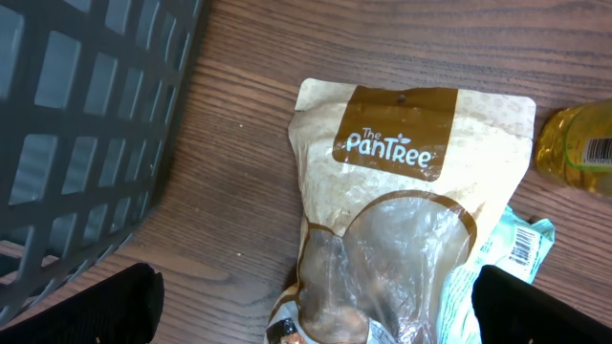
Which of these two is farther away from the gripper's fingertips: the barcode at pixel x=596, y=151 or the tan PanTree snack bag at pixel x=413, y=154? the barcode
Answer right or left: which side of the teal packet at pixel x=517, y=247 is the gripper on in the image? left
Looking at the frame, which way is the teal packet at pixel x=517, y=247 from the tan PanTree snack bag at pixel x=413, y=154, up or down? down
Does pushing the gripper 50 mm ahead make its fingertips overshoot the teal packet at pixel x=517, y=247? no
